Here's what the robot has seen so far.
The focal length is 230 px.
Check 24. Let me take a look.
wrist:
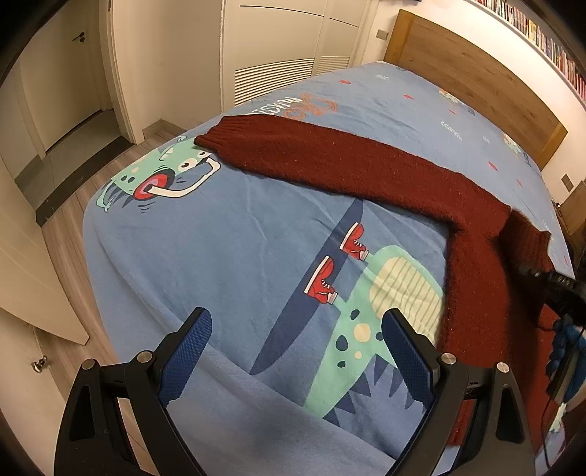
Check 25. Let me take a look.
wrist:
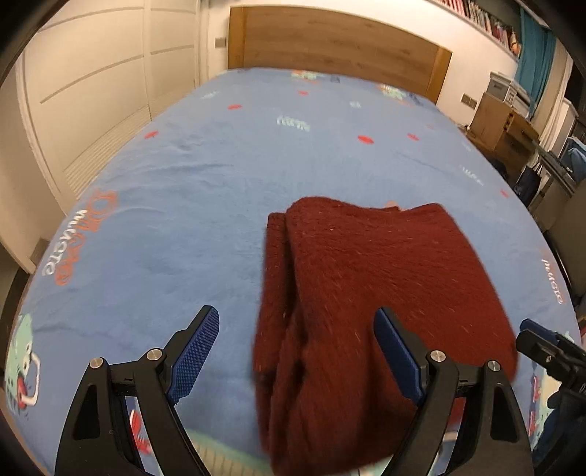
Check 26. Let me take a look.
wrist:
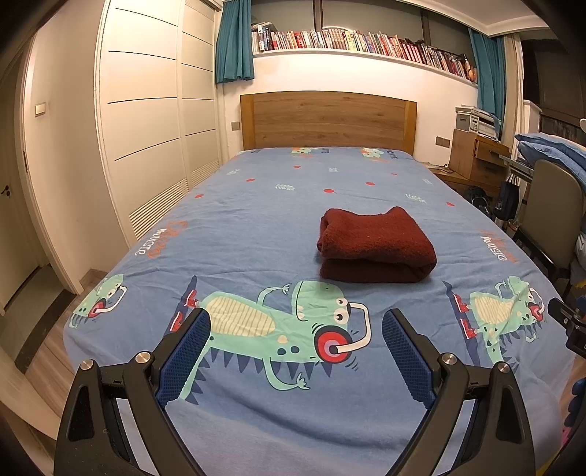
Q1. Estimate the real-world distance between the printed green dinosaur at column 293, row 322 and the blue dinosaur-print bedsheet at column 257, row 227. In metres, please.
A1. 0.351 metres

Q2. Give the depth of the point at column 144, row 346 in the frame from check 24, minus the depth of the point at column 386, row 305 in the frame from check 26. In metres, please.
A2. -0.216 metres

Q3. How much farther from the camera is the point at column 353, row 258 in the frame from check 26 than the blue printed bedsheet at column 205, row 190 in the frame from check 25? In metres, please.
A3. 0.090 metres

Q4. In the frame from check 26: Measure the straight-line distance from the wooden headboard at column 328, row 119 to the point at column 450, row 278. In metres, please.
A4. 1.772 metres

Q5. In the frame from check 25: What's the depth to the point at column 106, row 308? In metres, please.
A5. 0.200 metres

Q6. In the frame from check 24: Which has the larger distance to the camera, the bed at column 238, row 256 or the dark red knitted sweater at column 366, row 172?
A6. The dark red knitted sweater

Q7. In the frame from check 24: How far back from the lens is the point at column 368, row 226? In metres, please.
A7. 0.269 metres

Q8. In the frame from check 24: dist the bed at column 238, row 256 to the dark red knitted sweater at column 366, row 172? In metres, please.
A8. 0.220 metres

